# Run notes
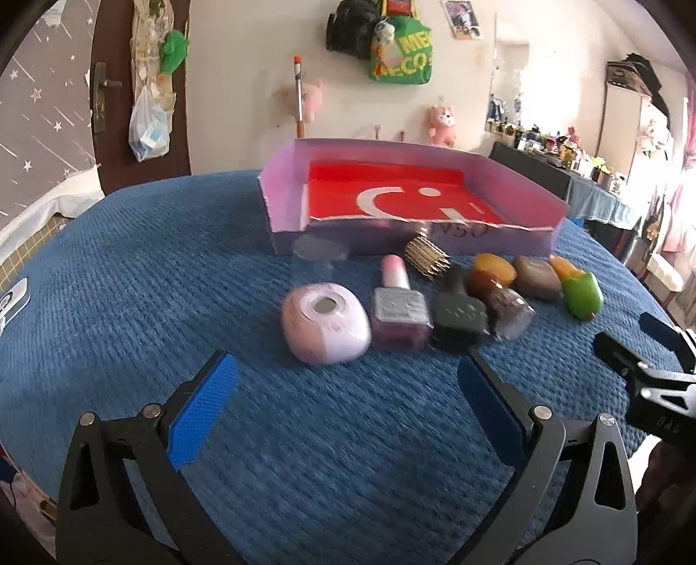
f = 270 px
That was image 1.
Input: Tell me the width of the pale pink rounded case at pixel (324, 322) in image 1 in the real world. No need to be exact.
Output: Roughly 45 mm
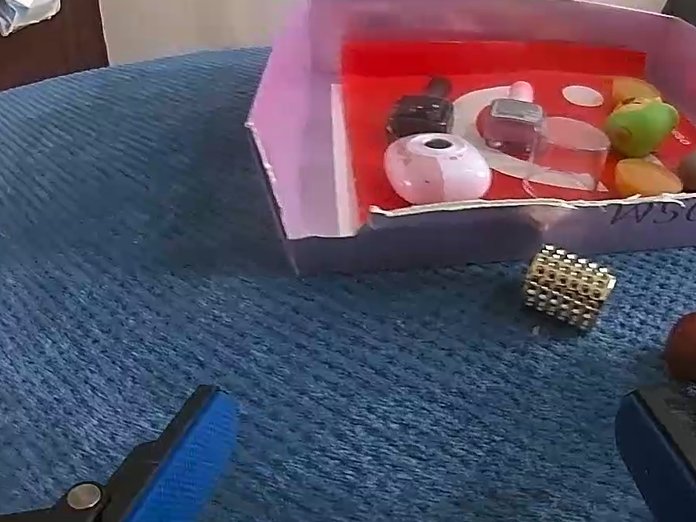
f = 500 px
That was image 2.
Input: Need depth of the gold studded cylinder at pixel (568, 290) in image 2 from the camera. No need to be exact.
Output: Roughly 170 mm
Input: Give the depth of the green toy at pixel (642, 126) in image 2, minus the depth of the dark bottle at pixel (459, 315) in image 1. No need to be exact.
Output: 120 mm
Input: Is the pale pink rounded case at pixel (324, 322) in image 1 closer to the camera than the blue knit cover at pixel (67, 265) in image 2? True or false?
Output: True
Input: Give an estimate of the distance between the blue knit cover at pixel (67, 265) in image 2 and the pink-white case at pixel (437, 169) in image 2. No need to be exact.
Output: Roughly 177 mm
